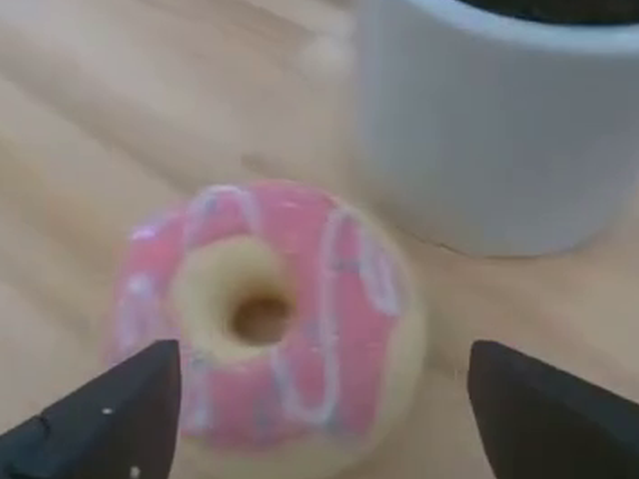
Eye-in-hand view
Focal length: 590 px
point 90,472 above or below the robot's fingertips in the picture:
Below
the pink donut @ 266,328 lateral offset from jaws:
Left: 14 mm
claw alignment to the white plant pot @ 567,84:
Right: 50 mm / up: 48 mm
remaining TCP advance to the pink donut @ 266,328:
41 mm
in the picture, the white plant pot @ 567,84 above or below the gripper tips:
Above
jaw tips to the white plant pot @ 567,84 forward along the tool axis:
32 mm
